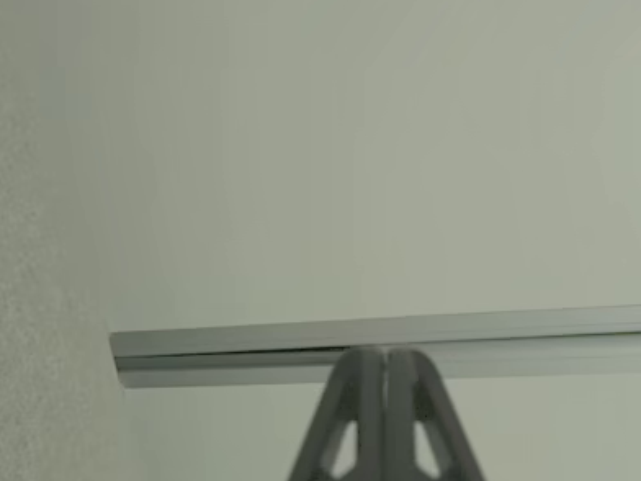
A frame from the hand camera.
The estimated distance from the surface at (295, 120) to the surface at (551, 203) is 237 millimetres.
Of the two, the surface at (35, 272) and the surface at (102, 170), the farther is the surface at (102, 170).
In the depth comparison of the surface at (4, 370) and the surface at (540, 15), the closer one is the surface at (4, 370).
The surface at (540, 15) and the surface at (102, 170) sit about 397 millimetres from each other.
